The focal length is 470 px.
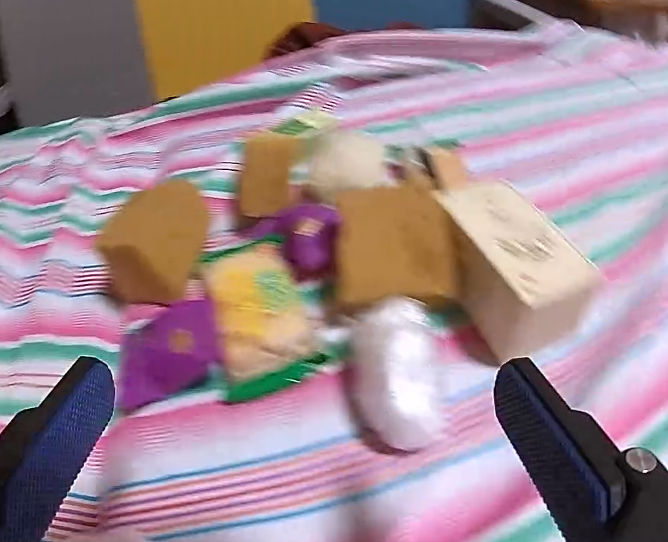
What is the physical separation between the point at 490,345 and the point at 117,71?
97.2 centimetres

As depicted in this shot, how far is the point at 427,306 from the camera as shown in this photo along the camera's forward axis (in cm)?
25.9

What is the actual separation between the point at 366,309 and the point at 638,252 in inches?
7.77

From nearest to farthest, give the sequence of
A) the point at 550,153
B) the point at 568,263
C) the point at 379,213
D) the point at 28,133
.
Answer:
the point at 568,263 → the point at 379,213 → the point at 550,153 → the point at 28,133

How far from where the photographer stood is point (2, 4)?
29.19 inches

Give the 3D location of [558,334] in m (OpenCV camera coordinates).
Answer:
(0.115, 0.035, 0.216)

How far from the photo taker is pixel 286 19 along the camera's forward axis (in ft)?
2.859

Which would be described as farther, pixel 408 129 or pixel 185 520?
pixel 408 129

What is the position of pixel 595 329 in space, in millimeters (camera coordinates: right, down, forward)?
(148, 36, 232)

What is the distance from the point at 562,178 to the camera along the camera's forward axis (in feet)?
1.119

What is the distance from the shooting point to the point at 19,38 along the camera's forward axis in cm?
78.8

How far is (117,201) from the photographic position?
37.6 cm

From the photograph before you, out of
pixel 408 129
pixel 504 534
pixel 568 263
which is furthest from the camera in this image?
pixel 408 129

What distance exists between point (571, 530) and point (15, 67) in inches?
47.54

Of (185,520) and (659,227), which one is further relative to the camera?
(659,227)

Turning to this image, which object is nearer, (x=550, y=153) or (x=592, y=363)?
(x=592, y=363)

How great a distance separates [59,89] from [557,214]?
1039mm

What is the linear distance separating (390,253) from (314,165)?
0.358 feet

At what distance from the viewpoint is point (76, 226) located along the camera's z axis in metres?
0.340

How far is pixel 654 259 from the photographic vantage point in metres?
0.254

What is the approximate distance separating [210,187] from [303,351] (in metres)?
0.187

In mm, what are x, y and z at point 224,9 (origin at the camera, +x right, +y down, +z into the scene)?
(-226, -547, 839)

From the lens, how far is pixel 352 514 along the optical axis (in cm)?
17.9
